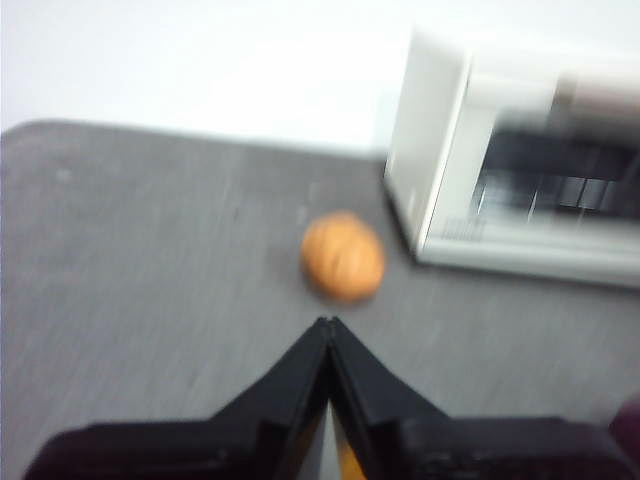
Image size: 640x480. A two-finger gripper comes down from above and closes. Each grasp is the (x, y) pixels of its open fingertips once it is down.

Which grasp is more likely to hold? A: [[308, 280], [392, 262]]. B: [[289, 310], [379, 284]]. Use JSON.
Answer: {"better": "A", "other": "slips"}

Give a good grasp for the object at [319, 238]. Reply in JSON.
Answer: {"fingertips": [[296, 243], [383, 281]]}

